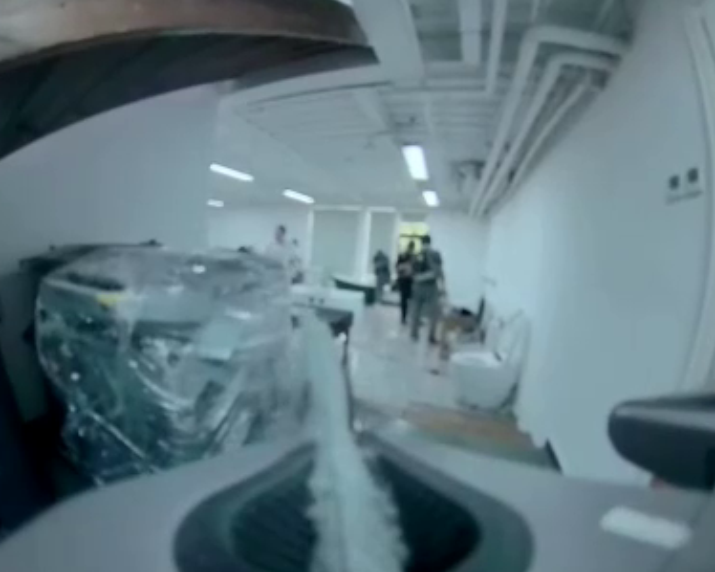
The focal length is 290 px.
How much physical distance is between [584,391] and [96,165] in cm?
285.1

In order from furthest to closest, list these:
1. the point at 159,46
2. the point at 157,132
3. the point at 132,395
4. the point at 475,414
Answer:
the point at 475,414 → the point at 157,132 → the point at 159,46 → the point at 132,395

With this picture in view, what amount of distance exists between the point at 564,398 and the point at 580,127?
177.3cm

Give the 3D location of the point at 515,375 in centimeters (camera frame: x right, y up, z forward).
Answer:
(145.2, -81.5, 241.7)

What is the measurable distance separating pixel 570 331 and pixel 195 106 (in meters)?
2.96

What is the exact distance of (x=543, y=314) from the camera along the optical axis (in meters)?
2.15

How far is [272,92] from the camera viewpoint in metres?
1.97

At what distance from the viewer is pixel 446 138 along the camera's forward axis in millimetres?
3159

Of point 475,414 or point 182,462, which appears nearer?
point 182,462

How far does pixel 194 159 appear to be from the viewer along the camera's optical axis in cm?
181.7

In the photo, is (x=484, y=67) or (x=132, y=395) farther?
(x=484, y=67)

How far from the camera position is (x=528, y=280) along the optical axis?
268.0 cm

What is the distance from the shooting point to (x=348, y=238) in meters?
4.94

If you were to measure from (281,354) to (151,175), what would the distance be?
1520mm

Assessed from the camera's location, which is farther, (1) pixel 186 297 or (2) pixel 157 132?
(2) pixel 157 132

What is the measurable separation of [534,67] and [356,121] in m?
1.93

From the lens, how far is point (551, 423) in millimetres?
1563

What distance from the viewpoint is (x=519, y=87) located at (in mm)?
1424

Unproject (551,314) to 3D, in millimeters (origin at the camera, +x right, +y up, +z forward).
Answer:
(1471, -211, 1972)

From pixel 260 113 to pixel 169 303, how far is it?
3.03 m

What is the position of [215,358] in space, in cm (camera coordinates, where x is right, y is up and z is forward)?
(-30.8, -15.8, 57.1)

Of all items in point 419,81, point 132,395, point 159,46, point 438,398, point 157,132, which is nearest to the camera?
point 132,395

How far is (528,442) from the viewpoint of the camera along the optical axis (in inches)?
70.01
